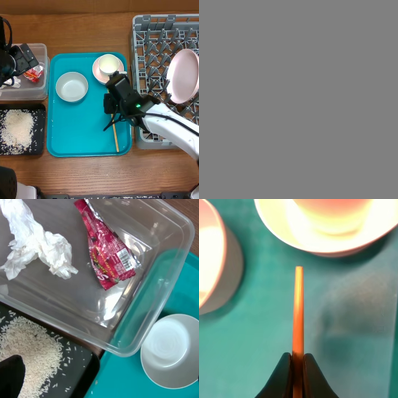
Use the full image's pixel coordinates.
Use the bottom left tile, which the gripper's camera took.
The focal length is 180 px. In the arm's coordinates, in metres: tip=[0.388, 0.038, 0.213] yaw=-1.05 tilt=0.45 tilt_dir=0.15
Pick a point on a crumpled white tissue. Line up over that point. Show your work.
Crumpled white tissue: at (36, 247)
Spot straight below the gripper: (89, 315)
Error right in the picture ≈ -0.074 m
Error up in the picture ≈ 0.099 m
Picture right, in the arm's axes = (cos(yaw), sin(yaw)) = (cos(-1.05), sin(-1.05)) = (0.498, -0.867)
Picture up, in the arm's axes = (-sin(yaw), cos(yaw)) = (0.867, 0.498)
Move = error right · picture right + error up · picture up = -0.074 · (0.498, -0.867) + 0.099 · (0.867, 0.498) = (0.049, 0.113) m
Target = tip + move = (0.388, 0.038) + (0.049, 0.113) = (0.437, 0.151) m
Length of the move = √(0.049² + 0.113²) = 0.123 m
Already lined up (within 0.02 m)? 0.123 ≥ 0.02, so no
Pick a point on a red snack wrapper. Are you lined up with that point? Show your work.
Red snack wrapper: at (105, 252)
Spot straight below the gripper: (89, 315)
Error right in the picture ≈ 0.021 m
Error up in the picture ≈ 0.100 m
Picture right, in the arm's axes = (cos(yaw), sin(yaw)) = (cos(-1.05), sin(-1.05)) = (0.498, -0.867)
Picture up, in the arm's axes = (-sin(yaw), cos(yaw)) = (0.867, 0.498)
Move = error right · picture right + error up · picture up = 0.021 · (0.498, -0.867) + 0.100 · (0.867, 0.498) = (0.097, 0.032) m
Target = tip + move = (0.388, 0.038) + (0.097, 0.032) = (0.485, 0.070) m
Length of the move = √(0.097² + 0.032²) = 0.102 m
Lined up (within 0.02 m)? 0.102 ≥ 0.02, so no
